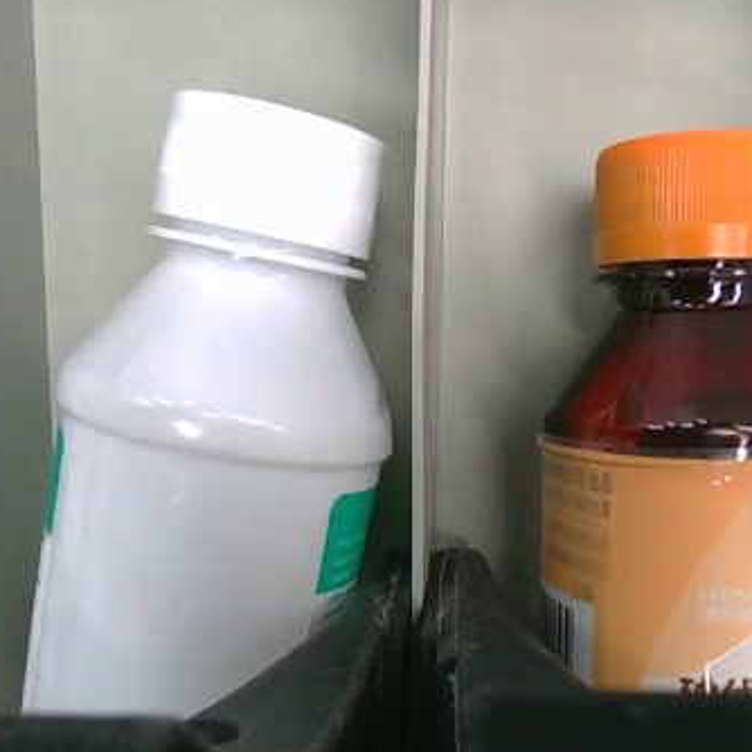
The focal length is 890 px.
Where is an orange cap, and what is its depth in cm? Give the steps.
Position in the image: (721, 194)
Opposite edges: (700, 131), (703, 257)
Apparent span = sqrt((703 - 700)**2 + (257 - 131)**2) = 126 px
True span ~ 1.5 cm
Depth = focal length * true span / apparent span = 890 * 1.5 / 126 = 10.6 cm
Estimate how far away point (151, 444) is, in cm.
10.5
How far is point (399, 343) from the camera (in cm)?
14.4
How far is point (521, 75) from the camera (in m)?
0.13
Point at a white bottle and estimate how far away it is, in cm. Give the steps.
Position in the image: (226, 437)
Opposite edges: (59, 395), (388, 431)
Apparent span = sqrt((388 - 59)**2 + (431 - 395)**2) = 331 px
True span ~ 4.2 cm
Depth = focal length * true span / apparent span = 890 * 4.2 / 331 = 11.3 cm
